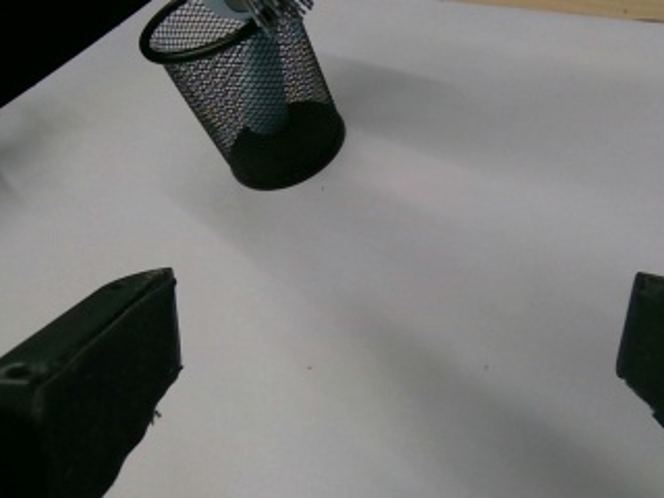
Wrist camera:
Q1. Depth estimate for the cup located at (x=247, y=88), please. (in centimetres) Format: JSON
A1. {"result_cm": 23.7}

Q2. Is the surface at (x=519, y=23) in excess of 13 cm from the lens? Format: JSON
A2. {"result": true}

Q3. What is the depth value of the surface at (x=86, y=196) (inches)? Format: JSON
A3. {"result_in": 14.3}

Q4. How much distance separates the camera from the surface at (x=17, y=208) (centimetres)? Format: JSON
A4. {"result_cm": 38.8}

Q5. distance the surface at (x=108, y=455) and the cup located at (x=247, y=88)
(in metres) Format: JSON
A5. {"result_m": 0.204}

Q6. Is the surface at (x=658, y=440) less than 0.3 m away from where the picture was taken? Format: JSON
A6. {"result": true}

